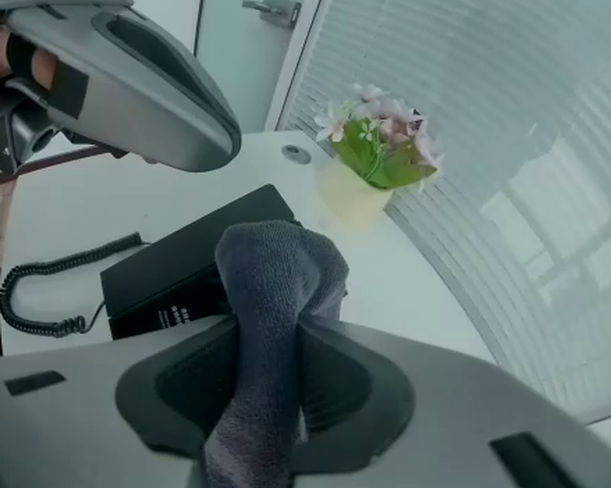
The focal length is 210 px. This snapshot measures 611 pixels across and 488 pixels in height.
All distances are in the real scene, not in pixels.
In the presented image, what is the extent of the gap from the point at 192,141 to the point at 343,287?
0.111 meters

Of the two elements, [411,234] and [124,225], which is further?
[411,234]

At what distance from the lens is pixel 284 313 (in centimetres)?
10.2

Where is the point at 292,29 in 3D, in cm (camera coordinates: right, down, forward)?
(-0.5, -55.4, 38.3)

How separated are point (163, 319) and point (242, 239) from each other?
106mm

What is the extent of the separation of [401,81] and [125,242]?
50.2 cm

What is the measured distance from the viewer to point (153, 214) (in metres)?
0.219

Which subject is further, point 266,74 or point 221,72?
point 221,72

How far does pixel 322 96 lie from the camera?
44.4 cm

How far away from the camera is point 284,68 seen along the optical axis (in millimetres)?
448

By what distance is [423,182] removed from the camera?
0.281 meters

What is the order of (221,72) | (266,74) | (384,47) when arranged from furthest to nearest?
(221,72) > (266,74) > (384,47)

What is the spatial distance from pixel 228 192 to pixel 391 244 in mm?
292

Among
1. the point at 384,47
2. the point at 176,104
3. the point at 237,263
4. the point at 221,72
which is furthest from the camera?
the point at 221,72

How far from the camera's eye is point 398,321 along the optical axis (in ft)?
0.966

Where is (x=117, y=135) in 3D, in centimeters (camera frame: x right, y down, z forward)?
(-6.7, -3.8, 5.0)

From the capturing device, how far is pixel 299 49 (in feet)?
1.295

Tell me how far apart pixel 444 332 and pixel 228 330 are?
365mm

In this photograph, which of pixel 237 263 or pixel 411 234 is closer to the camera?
pixel 237 263

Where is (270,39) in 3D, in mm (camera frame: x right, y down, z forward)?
(-77, -611, 448)

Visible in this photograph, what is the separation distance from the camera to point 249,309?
0.324 feet

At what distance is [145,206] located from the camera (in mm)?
219

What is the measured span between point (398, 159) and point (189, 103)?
29.3cm
